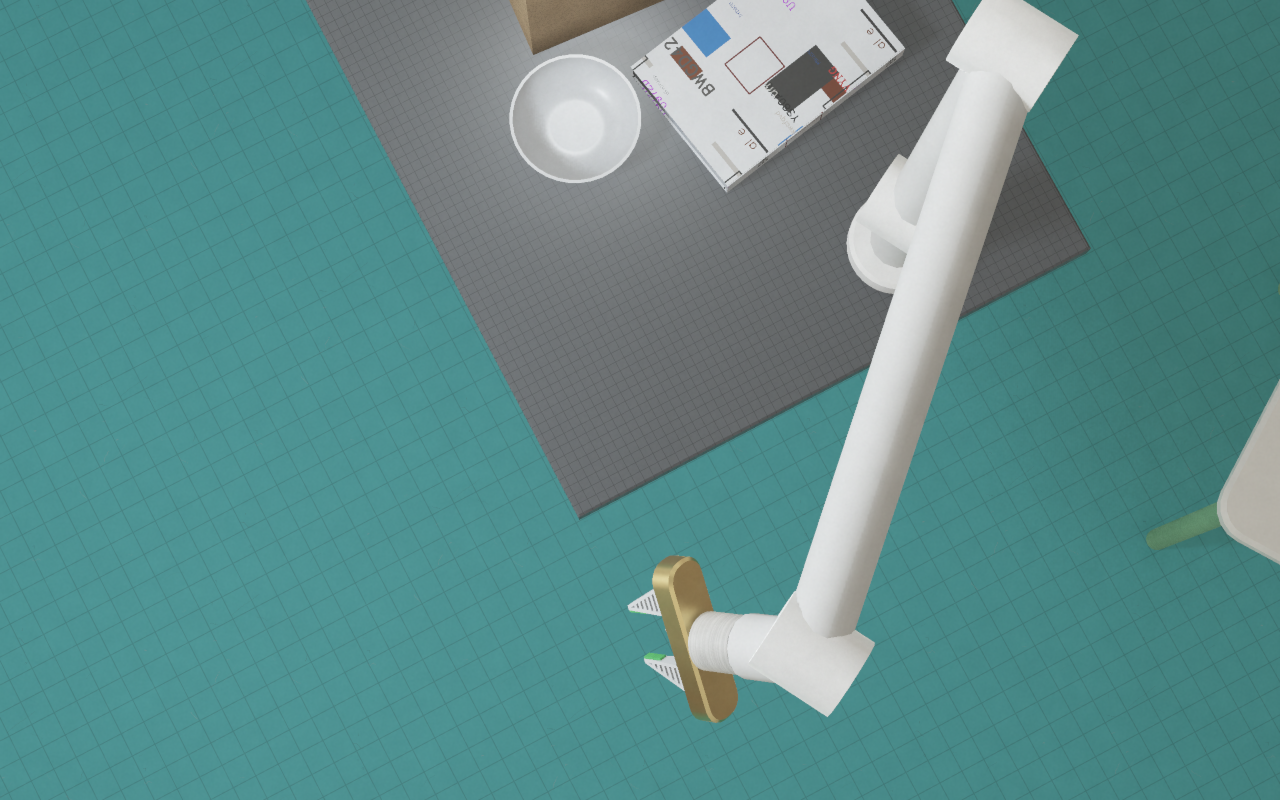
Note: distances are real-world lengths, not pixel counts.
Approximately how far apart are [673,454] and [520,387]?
16.2cm

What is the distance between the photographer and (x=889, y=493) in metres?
2.20

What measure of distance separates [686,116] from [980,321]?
103.4 centimetres

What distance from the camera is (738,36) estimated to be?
260.3cm

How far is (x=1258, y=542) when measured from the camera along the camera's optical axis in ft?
9.94

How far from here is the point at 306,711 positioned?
345.6 centimetres

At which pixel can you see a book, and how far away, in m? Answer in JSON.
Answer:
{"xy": [762, 75], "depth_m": 2.598}

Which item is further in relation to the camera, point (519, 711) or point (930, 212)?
point (519, 711)

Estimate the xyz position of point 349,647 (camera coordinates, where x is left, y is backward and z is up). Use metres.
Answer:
(0.379, -3.467, -0.322)

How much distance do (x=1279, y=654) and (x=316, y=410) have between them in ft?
4.27

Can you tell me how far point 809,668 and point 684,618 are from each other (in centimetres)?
14.6

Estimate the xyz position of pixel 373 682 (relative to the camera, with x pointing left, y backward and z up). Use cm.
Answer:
(34.7, -346.1, -36.7)

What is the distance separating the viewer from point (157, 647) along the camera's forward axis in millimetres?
3466

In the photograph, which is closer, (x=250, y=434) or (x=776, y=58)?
(x=776, y=58)

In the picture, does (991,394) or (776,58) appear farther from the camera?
(991,394)

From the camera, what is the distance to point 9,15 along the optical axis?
357.7cm

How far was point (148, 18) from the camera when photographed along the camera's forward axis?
11.737 feet

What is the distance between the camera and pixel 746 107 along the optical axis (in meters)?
2.59
